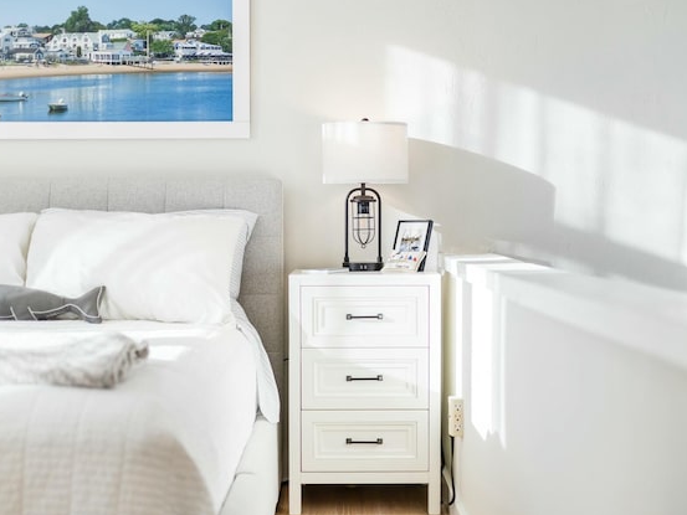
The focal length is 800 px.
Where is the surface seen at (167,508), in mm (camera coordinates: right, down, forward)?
(-311, 442, 1414)

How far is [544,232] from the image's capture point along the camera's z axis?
10.3ft

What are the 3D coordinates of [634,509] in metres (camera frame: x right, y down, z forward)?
(0.38, 0.33, 1.06)

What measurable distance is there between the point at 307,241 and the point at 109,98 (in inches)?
38.2

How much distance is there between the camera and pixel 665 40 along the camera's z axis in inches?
123

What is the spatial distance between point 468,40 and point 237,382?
1.69 meters

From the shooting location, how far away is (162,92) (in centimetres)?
319

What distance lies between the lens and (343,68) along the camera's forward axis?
10.3 feet

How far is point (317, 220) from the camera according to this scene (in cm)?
316

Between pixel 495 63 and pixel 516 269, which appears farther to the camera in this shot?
pixel 495 63

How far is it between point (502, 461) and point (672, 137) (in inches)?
69.3

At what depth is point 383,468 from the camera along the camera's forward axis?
2.81 m

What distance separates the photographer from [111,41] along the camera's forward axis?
126 inches

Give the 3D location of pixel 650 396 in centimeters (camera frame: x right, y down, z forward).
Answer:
(39, 17, 101)

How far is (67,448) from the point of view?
1426mm

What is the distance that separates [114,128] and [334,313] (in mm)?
1180

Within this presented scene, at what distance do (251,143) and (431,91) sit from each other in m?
0.73

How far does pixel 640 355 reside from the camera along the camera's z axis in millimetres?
1042

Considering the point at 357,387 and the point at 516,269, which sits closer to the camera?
the point at 516,269

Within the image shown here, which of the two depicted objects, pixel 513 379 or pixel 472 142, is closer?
pixel 513 379

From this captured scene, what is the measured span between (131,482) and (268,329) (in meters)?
1.62
